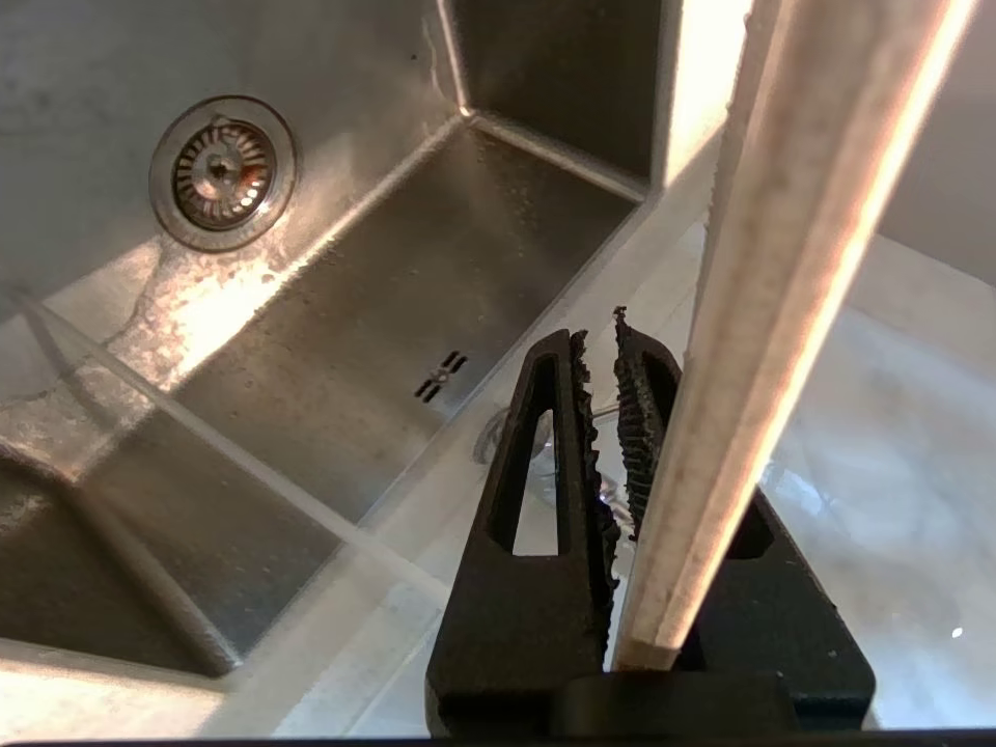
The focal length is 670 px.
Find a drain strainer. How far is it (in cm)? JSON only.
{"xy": [224, 159], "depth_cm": 47.3}
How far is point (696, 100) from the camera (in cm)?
53.7
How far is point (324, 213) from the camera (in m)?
0.57
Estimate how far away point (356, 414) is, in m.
0.51
